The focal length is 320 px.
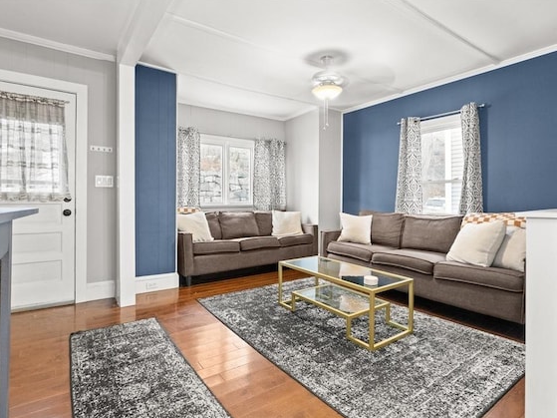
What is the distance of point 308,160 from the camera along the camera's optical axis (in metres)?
5.37

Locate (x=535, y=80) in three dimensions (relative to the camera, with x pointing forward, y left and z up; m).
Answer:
(3.13, -2.59, 1.29)

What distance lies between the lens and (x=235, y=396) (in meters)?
1.70

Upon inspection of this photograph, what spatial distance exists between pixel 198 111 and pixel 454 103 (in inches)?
145

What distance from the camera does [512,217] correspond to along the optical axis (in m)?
3.01

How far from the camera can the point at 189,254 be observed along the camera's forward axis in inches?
149

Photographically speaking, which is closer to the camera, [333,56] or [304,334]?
[304,334]

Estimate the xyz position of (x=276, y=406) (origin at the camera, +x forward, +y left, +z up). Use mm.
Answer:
(1619, 9, -1007)

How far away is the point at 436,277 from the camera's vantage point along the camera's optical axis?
2.91 metres

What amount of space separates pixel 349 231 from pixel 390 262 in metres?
0.99

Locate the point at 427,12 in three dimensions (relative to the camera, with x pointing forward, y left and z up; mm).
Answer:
(2509, -1197, 1569)

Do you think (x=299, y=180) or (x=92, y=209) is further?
(x=299, y=180)

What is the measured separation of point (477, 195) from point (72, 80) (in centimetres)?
447

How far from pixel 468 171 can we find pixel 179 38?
3357 mm

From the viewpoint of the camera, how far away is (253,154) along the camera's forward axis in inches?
222

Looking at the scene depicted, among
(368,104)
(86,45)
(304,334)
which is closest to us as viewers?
(304,334)

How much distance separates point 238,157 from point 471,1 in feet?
12.8

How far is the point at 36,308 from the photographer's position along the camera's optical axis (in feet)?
10.0

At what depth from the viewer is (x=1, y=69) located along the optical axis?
114 inches

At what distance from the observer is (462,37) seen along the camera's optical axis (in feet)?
9.49

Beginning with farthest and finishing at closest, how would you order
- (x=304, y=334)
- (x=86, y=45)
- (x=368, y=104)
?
(x=368, y=104), (x=86, y=45), (x=304, y=334)

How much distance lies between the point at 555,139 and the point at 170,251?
420 centimetres

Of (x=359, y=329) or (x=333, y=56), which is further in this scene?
(x=333, y=56)
